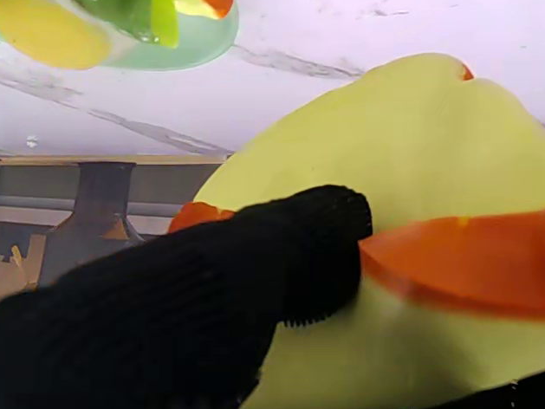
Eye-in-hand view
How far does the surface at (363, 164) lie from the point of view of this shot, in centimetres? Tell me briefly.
The surface at (363, 164) sits about 12.2 cm away.

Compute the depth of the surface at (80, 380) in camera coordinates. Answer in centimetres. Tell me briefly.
The camera is 5.3 cm from the surface at (80, 380).

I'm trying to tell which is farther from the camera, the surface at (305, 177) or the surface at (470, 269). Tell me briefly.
I'd go with the surface at (305, 177).

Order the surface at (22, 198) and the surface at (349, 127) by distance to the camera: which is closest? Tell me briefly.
It's the surface at (349, 127).

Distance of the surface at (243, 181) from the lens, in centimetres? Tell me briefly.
13.8 cm or so.

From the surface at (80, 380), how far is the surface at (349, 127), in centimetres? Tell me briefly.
About 9.5 cm.

